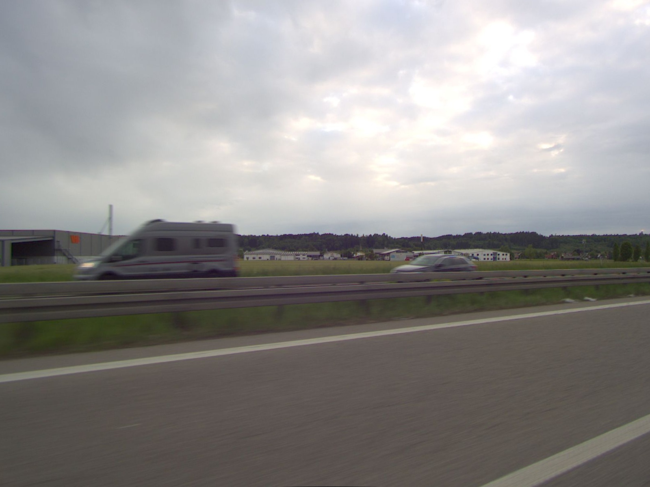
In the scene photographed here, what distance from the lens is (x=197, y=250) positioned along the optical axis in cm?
1736

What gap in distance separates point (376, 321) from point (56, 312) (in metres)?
5.39

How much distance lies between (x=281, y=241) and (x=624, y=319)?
12.7 m

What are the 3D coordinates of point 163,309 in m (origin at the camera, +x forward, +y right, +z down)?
(6.48, -2.60, 1.02)

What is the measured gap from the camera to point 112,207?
21.3m

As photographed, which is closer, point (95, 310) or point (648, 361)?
point (648, 361)

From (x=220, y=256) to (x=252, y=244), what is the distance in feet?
4.85

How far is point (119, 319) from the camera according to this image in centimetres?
658

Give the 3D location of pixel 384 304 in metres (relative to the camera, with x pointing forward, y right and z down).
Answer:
(9.03, 1.34, 1.32)

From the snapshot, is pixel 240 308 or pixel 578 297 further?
pixel 578 297

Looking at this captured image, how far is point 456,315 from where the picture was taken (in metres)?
8.75

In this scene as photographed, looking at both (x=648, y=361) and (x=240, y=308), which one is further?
(x=240, y=308)

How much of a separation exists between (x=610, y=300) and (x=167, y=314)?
488 inches

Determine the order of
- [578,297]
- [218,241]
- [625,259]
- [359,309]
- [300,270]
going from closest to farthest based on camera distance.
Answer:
[359,309]
[578,297]
[218,241]
[300,270]
[625,259]

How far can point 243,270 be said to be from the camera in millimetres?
17005

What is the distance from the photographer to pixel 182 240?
16706mm

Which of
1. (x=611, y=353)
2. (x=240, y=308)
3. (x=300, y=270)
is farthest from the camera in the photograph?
(x=300, y=270)

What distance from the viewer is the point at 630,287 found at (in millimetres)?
14107

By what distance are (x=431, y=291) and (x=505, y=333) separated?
103 inches

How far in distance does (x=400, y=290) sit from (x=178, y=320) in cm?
475

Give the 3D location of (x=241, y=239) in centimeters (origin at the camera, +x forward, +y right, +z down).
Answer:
(1700, -354, -16)

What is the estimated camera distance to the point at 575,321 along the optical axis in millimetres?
8175

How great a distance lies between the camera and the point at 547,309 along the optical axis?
32.9ft
